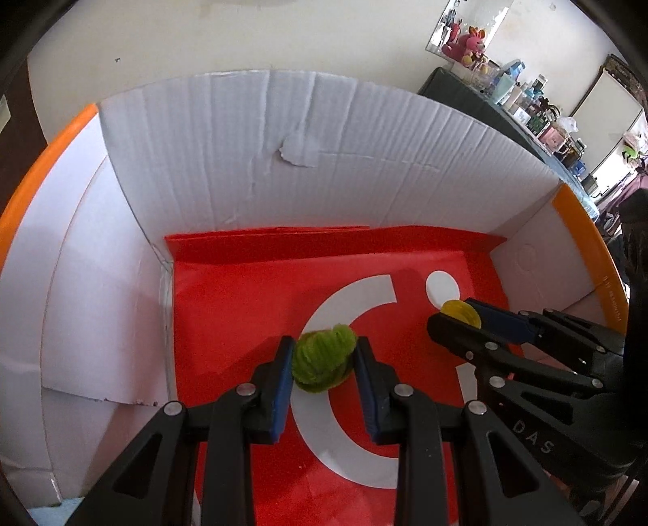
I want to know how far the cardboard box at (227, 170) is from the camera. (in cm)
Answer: ~8.9 cm
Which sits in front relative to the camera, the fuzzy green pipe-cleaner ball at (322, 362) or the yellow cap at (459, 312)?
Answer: The fuzzy green pipe-cleaner ball
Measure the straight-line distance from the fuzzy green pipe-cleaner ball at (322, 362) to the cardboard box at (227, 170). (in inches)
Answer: ~3.5 in
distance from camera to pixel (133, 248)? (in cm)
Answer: ~8.7 cm
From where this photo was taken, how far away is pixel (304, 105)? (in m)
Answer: ~0.073 m
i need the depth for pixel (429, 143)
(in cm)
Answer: ~9.6 cm
